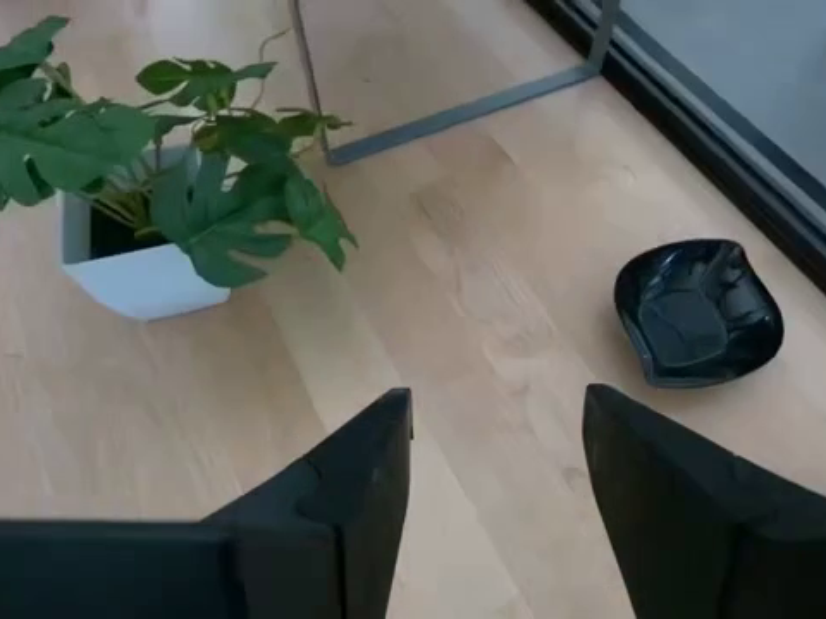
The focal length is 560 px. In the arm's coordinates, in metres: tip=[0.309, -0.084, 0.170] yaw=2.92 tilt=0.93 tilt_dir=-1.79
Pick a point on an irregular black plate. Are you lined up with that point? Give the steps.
Irregular black plate: pixel (699, 312)
Spot straight below the gripper: (463, 556)
Error right in the picture ≈ 0.130 m
Error up in the picture ≈ 0.122 m
Picture right, in the arm's axes = (cos(yaw), sin(yaw)) = (cos(2.92), sin(2.92)) = (-0.976, 0.220)
Picture up, in the arm's axes = (-sin(yaw), cos(yaw)) = (-0.220, -0.976)
Move = error right * picture right + error up * picture up = 0.130 * (-0.976, 0.220) + 0.122 * (-0.220, -0.976) = (-0.154, -0.090) m
Target = tip + move = (0.309, -0.084) + (-0.154, -0.090) = (0.155, -0.174) m
Length of the move = sqrt((-0.154)^2 + (-0.090)^2) = 0.178 m
Lined up (within 0.02 m)? 0.178 >= 0.02, so no
